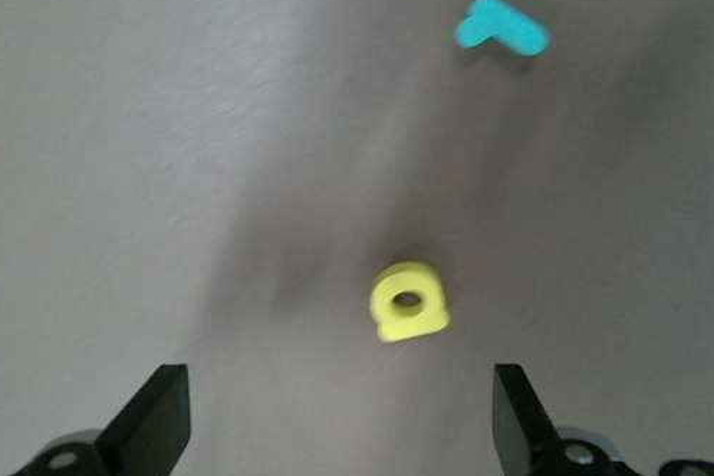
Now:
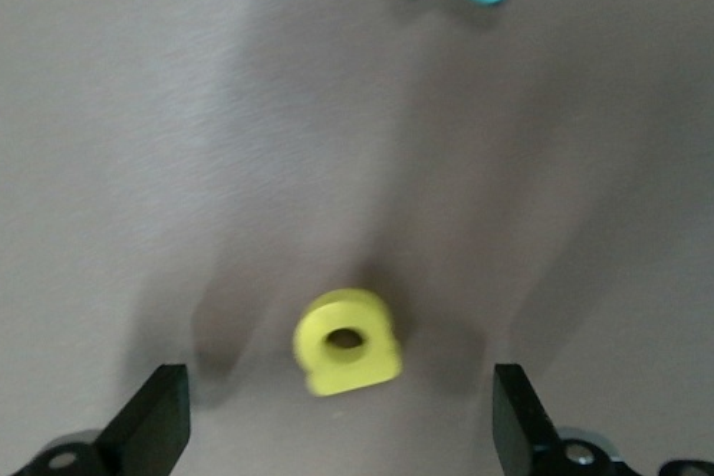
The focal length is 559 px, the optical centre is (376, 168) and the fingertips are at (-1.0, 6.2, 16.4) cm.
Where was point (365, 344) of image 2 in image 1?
[423, 303]
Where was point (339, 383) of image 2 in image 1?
[402, 332]
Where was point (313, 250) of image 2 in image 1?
[376, 224]
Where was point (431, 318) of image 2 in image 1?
[474, 286]
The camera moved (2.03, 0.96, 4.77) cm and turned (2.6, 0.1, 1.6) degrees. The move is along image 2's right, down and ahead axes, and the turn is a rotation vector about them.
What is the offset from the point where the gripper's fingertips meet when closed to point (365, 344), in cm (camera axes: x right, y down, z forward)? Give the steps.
In image 1: (423, 303)
Lens distortion: small
With the camera's turn undone = (423, 303) rotated by (-2.6, -0.1, -1.6) degrees = (427, 329)
Disparity in x = 427 − 365 = 62 px
Pixels from centre = 427 − 376 = 51 px
Depth = (focal length × move right − pixels from centre × move ahead) ÷ disparity = (559 × 2.03 − 51 × 4.77) ÷ 62 = (1134.77 − 243.27) ÷ 62 = 891.5 ÷ 62 = 14.4 cm
Right of the camera = (x − centre x) × depth ÷ focal length = (365 − 376) × 14.4 ÷ 559 = -0.3 cm
Down from the camera = (y − centre y) × depth ÷ focal length = (344 − 168) × 14.4 ÷ 559 = 4.5 cm
From the fingertips = (right, down, depth) − fingertips = (-0.3, 4.5, 14.4) − (-1.0, 6.2, 16.4) = (0.7, -1.7, -2.0) cm
Is that point where the fingertips would close? no
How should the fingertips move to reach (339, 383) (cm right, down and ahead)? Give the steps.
In image 1: (402, 332)
Lens distortion: small
With the camera's turn undone = (402, 332) rotated by (-2.6, -0.1, -1.6) degrees = (406, 359)
Disparity in x = 406 − 339 = 67 px
Pixels from centre = 406 − 376 = 30 px
Depth = (focal length × move right − pixels from centre × move ahead) ÷ disparity = (559 × 2.03 − 30 × 4.77) ÷ 67 = (1134.77 − 143.1) ÷ 67 = 991.67 ÷ 67 = 14.8 cm
Right of the camera = (x − centre x) × depth ÷ focal length = (339 − 376) × 14.8 ÷ 559 = -1.0 cm
Down from the camera = (y − centre y) × depth ÷ focal length = (383 − 168) × 14.8 ÷ 559 = 5.7 cm
From the fingertips = (right, down, depth) − fingertips = (-1.0, 5.7, 14.8) − (-1.0, 6.2, 16.4) = (0.0, -0.5, -1.6) cm
Is that point where the fingertips would close? yes
